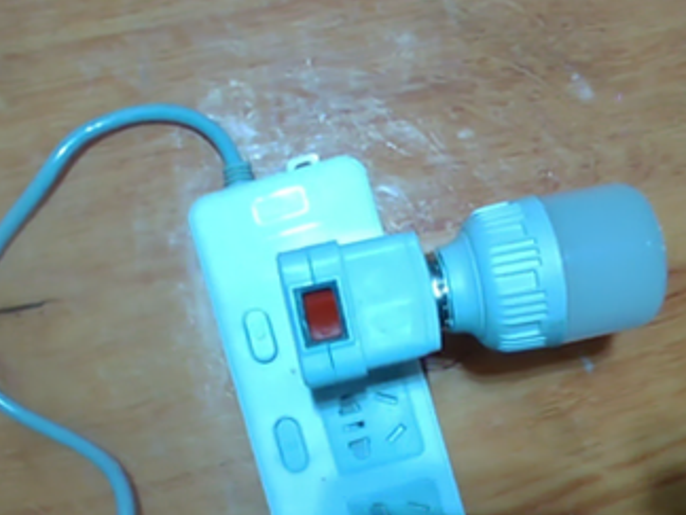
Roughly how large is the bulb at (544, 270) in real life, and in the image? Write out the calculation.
Actual size ≈ 7.2 cm
Opposite edges: (432, 289), (663, 251)
Size in the image = √((663 - 432)² + (289 - 251)²) = 234 px
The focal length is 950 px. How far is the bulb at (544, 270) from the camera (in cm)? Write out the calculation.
Distance = focal length · actual size / size in the image = 950 · 7.2 / 234 = 29.2 cm
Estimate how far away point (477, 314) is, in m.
0.304
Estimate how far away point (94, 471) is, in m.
0.390
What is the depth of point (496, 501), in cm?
38.3
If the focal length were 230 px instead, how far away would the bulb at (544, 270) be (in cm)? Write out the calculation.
Distance = focal length · actual size / size in the image = 230 · 7.2 / 234 = 7.1 cm
